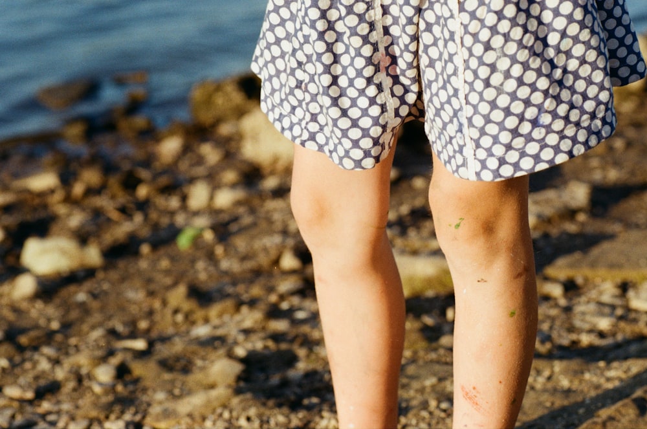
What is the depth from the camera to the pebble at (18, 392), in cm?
244.3
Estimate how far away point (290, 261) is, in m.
3.166
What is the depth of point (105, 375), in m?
2.502
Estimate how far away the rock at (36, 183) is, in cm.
470.3
